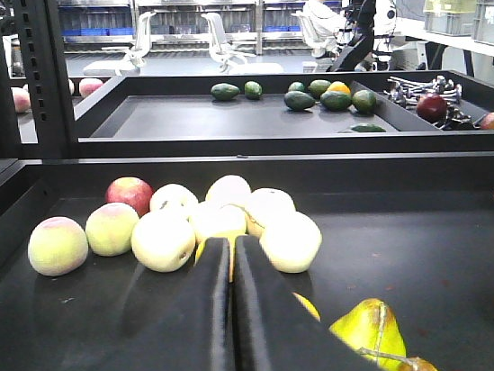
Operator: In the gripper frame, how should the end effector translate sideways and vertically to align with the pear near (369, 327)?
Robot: Right 12.8 cm, down 21.4 cm.
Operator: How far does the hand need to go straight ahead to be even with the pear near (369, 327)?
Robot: 21.7 cm.
